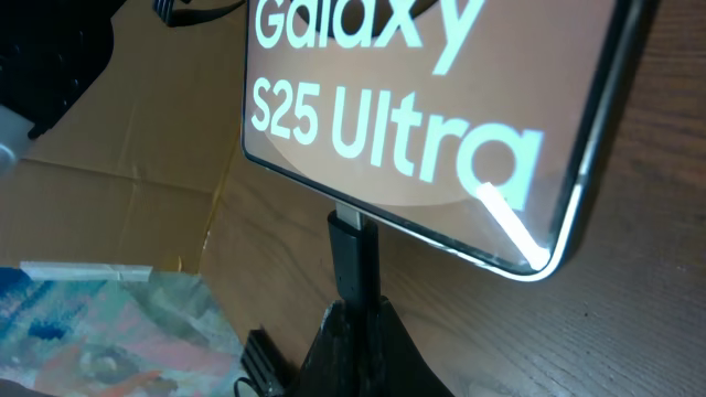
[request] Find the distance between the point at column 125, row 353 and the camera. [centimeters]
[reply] roughly 88.1 centimeters
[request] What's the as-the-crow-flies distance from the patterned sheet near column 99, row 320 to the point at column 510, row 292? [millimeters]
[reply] roughly 910 millimeters
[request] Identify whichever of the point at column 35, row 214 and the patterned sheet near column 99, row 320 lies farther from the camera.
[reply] the patterned sheet near column 99, row 320
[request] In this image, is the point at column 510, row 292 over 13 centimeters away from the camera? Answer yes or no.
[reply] yes
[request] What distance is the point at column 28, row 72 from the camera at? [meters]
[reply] roughly 0.145 meters
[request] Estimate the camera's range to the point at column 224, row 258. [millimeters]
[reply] roughly 793 millimeters
